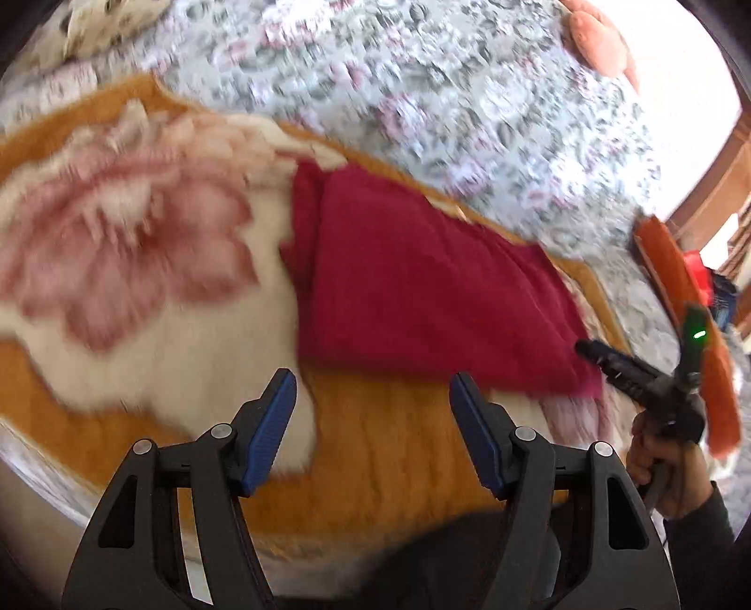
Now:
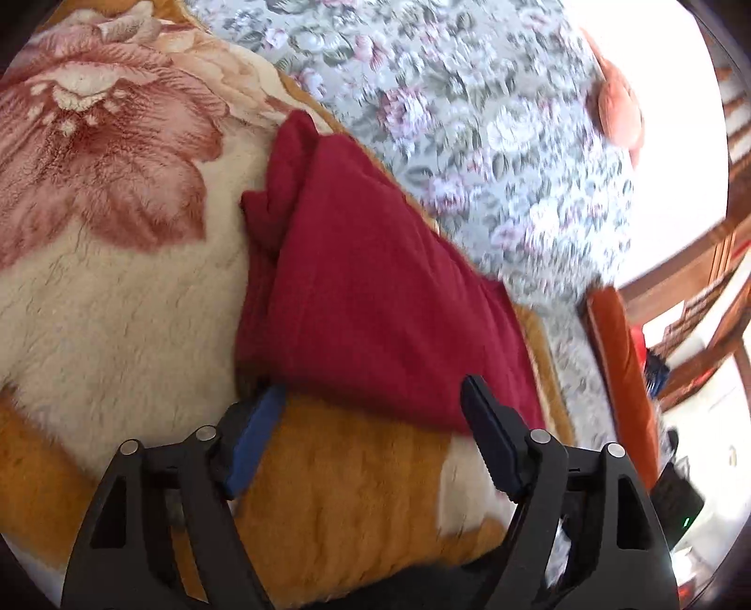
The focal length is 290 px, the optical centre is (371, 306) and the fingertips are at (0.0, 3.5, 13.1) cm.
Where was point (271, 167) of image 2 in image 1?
[293, 215]
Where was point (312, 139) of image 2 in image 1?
[319, 181]
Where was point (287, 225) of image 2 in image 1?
[314, 258]
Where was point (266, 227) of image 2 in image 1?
[301, 263]
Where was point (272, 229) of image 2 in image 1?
[305, 263]
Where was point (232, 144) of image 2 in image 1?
[258, 207]
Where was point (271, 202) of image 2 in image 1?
[299, 244]
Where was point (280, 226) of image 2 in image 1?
[310, 260]
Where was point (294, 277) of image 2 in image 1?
[325, 295]
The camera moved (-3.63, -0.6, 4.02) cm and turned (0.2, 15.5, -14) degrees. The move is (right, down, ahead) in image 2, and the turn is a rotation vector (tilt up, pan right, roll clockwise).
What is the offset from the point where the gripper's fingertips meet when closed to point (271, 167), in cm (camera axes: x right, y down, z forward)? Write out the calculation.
Match in image 1: (293, 215)
Lens distortion: too large to triangulate
Depth by eye ≈ 14.9 cm
Right of the camera ≈ -5.9 cm
Down from the camera ≈ -8.2 cm
Offset = (right, down, depth) - fingertips = (-5.9, -8.2, 14.9) - (0.0, 3.5, 13.1) = (-5.9, -11.7, 1.8) cm
Between the fingers? no
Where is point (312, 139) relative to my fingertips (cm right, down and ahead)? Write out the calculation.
Match in image 1: (319, 181)
Lens distortion: too large to triangulate
Depth by eye ≈ 17.8 cm
Right of the camera ≈ -4.2 cm
Down from the camera ≈ -11.9 cm
Offset = (right, down, depth) - fingertips = (-4.2, -11.9, 17.8) - (0.0, 3.5, 13.1) = (-4.2, -15.4, 4.7) cm
Between the fingers? no
